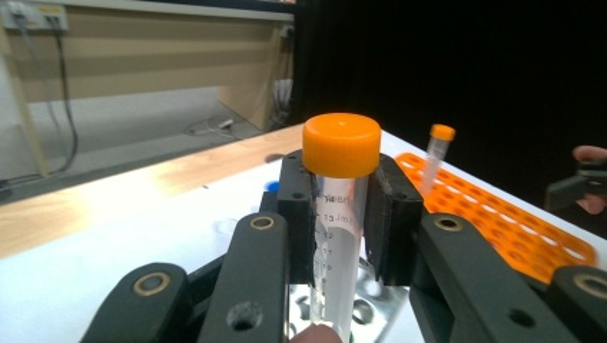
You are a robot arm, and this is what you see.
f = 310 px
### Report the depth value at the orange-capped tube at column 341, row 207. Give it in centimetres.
9.1 cm

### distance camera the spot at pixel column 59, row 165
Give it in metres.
1.375 m

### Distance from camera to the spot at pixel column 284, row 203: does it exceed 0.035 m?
Yes

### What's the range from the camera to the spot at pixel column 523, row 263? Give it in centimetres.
30.2 cm

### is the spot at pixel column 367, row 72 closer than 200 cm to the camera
Yes

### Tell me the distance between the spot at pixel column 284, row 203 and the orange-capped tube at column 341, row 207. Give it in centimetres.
2.0 cm

